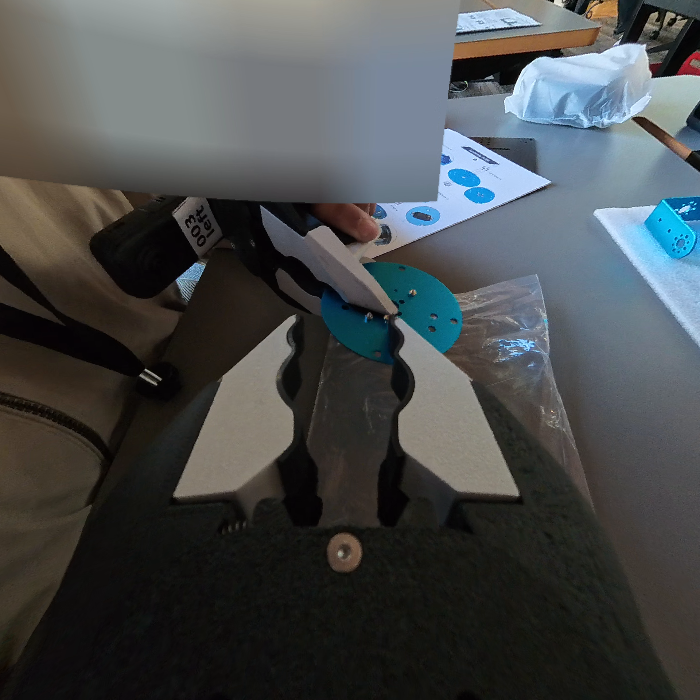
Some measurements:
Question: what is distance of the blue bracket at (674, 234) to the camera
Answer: 26.8 centimetres.

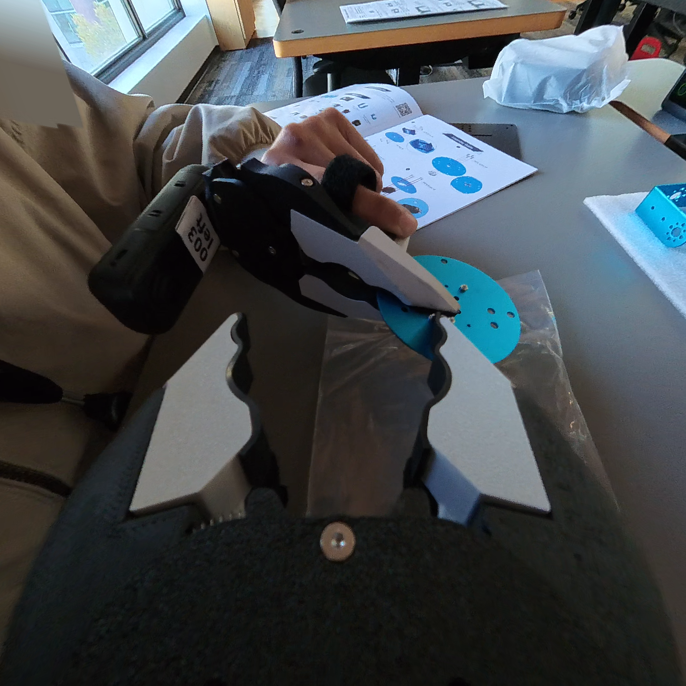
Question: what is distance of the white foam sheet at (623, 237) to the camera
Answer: 27.2 centimetres.

